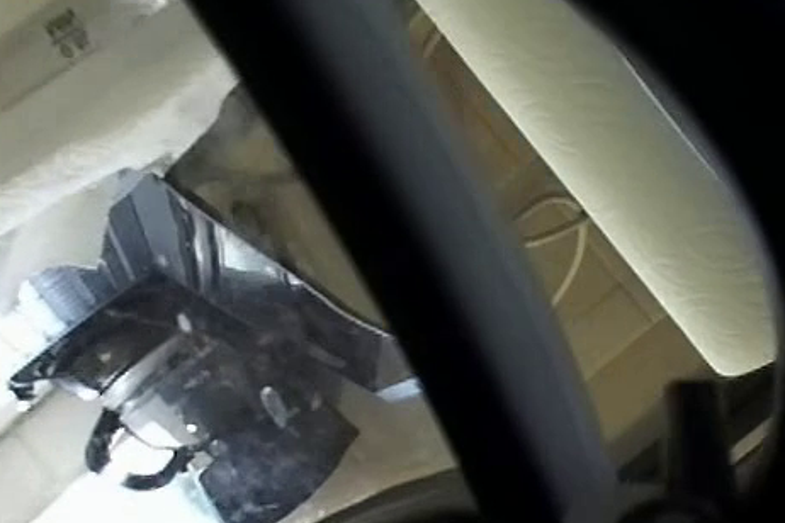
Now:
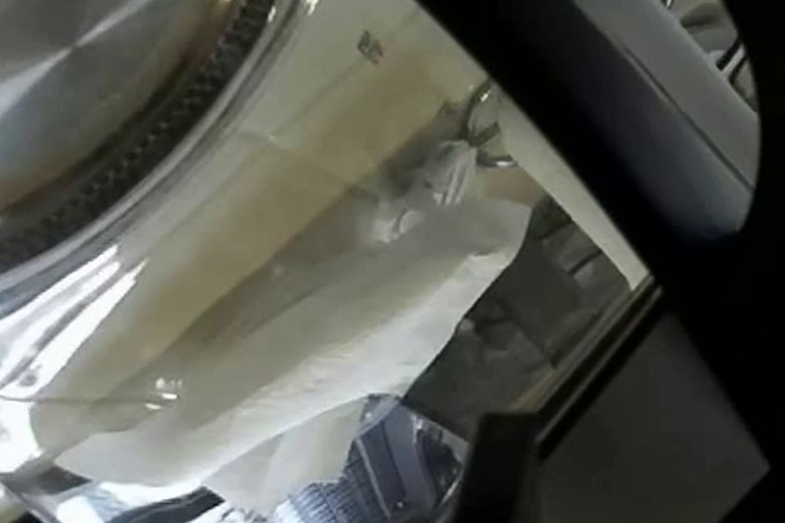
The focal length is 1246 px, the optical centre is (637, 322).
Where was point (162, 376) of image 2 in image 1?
out of view
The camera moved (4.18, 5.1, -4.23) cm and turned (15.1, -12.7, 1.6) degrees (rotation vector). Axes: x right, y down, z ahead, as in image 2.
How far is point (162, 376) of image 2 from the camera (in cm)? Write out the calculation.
Match in image 1: out of view, so can't triangulate
Depth ≈ 51.7 cm
